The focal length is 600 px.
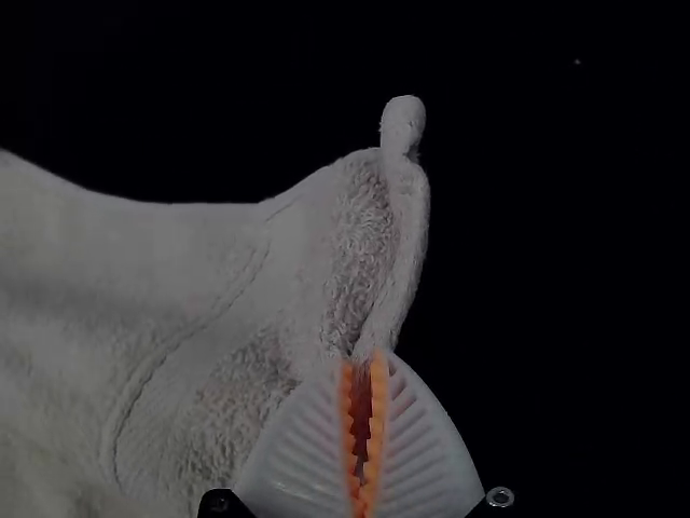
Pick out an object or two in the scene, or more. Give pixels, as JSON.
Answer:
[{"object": "towel", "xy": [216, 281]}]

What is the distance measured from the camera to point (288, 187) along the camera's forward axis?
247 millimetres
